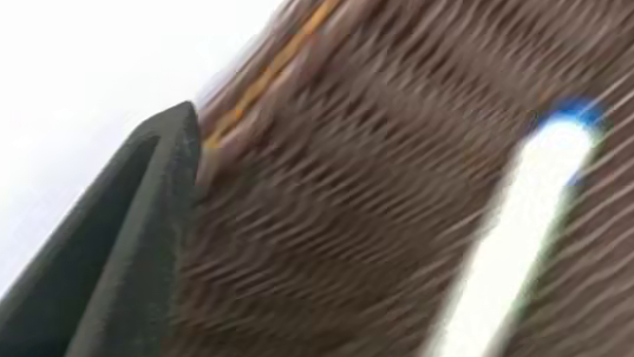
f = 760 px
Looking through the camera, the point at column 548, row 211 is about 23.4 centimetres away.
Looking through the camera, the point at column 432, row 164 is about 23.3 centimetres away.
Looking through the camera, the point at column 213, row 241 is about 21.1 centimetres away.
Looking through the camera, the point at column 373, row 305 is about 26.5 centimetres away.
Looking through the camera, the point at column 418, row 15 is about 18.8 centimetres away.
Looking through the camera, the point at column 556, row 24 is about 21.6 centimetres away.
